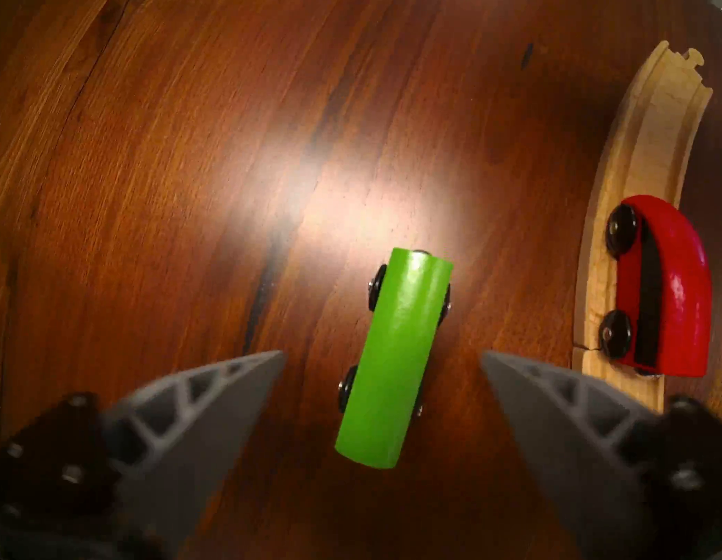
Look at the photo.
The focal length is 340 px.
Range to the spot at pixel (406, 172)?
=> 14.8cm.
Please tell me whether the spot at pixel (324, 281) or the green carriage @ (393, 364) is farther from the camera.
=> The spot at pixel (324, 281).
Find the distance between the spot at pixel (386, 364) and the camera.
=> 10.7cm.
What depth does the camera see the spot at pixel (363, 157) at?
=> 15.1cm.
